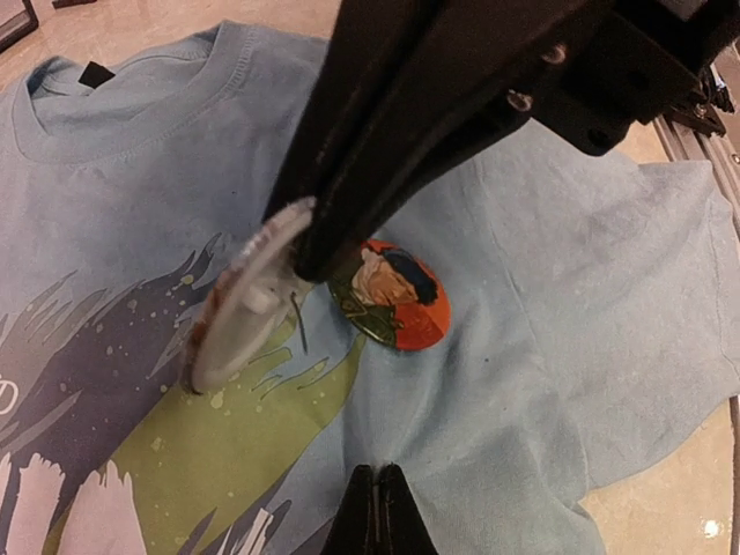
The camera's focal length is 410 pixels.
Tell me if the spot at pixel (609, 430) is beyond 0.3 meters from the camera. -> No
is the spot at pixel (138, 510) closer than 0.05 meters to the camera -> No
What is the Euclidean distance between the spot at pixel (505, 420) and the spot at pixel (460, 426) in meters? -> ~0.015 meters
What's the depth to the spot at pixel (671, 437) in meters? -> ~0.124 meters
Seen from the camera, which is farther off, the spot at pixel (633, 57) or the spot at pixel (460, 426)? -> The spot at pixel (460, 426)
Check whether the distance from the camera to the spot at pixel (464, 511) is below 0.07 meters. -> No
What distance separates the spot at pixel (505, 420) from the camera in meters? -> ~0.119 meters
